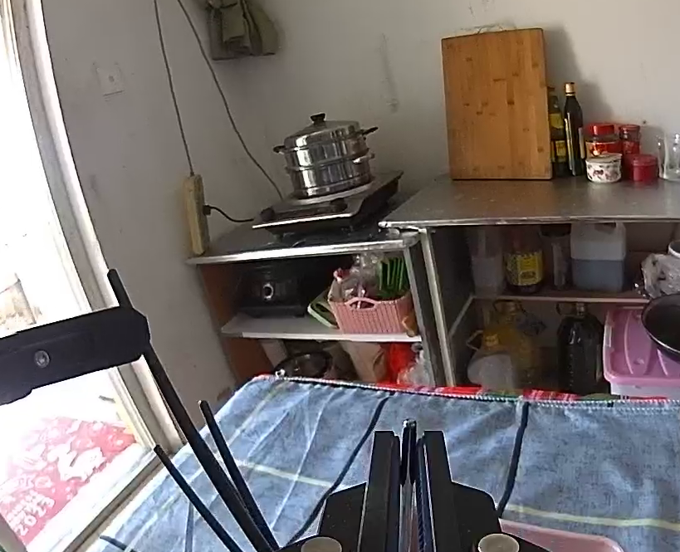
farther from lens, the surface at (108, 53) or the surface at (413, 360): the surface at (413, 360)
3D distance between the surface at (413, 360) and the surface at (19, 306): 3.39m
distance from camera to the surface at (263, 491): 0.48m
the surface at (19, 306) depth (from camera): 3.48m
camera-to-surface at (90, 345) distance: 0.14m
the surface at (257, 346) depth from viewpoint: 1.72m
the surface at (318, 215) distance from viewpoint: 1.32m
